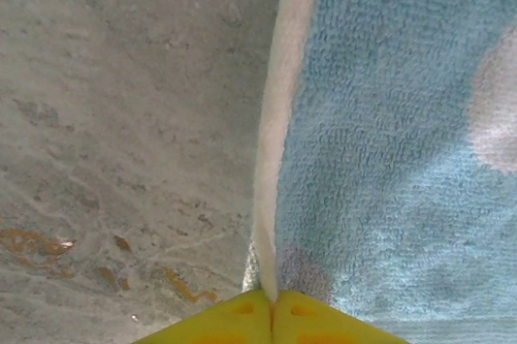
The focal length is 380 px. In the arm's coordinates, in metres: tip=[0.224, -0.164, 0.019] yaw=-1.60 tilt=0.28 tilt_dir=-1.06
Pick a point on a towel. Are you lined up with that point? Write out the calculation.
Towel: pixel (412, 179)
Spot straight below the gripper: (266, 301)
Gap right in the image ≈ 0.035 m
Gap up in the image ≈ 0.031 m
Image right, in the arm's axes = (cos(yaw), sin(yaw)) = (cos(-1.60), sin(-1.60)) = (-0.029, -1.000)
Image up, in the arm's axes = (-sin(yaw), cos(yaw)) = (1.000, -0.029)
Move = gap right × image right + gap up × image up = 0.035 × (-0.029, -1.000) + 0.031 × (1.000, -0.029) = (0.030, -0.036) m
New position = tip + move = (0.224, -0.164) + (0.030, -0.036) = (0.254, -0.200) m
Distance to move = √(0.030² + (-0.036)²) = 0.047 m
Lined up (within 0.02 m)? 0.047 ≥ 0.02, so no
